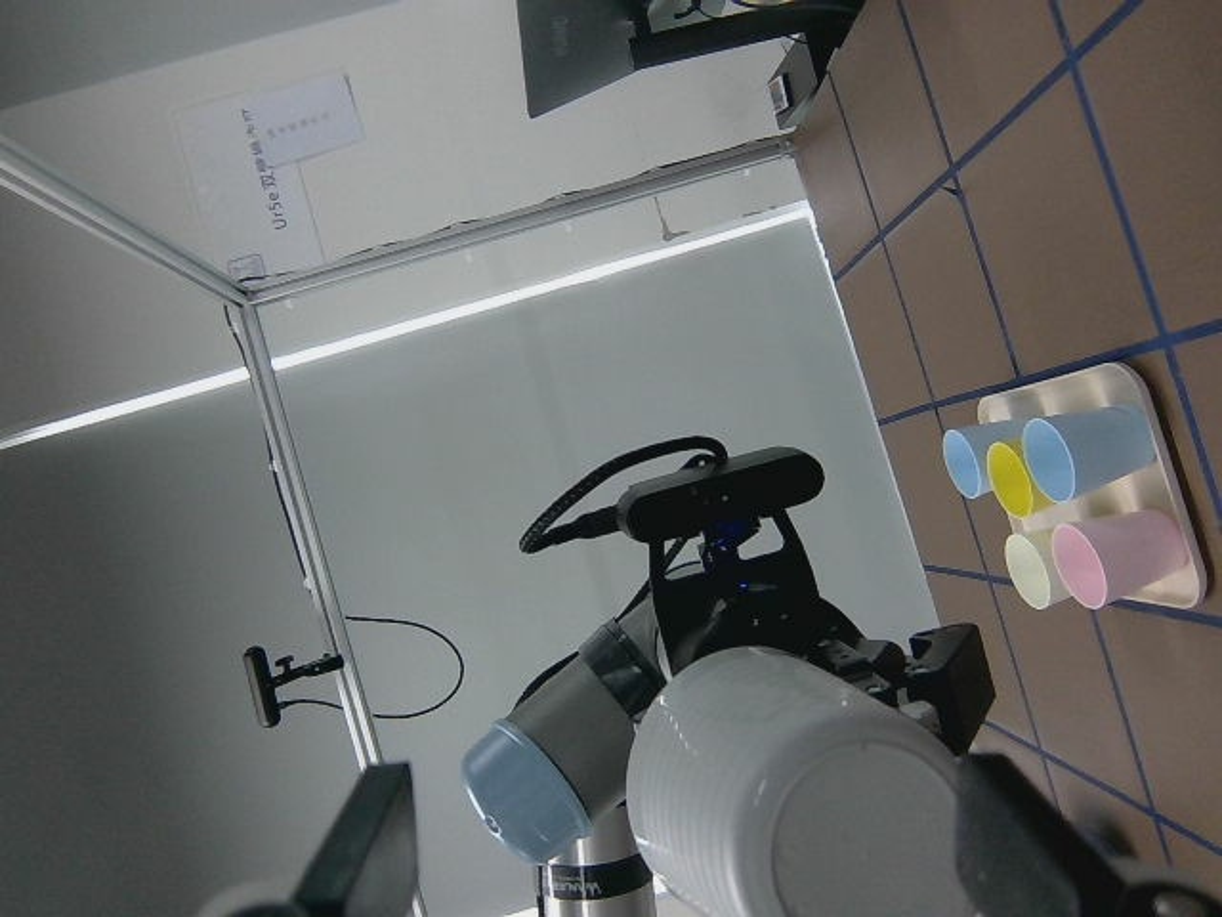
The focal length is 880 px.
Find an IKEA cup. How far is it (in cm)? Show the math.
Pixel: (1114, 554)
Edge pixels: (1106, 518), (1136, 591)
Apparent span = √((1136 - 1106)² + (591 - 518)²) = 79 px
Physical span ≈ 6.5 cm
Distance from the camera = focal length · physical span / apparent span = 880 · 6.5 / 79 = 72.4 cm
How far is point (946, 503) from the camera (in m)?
1.25
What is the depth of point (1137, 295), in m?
0.72
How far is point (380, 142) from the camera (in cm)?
252.1
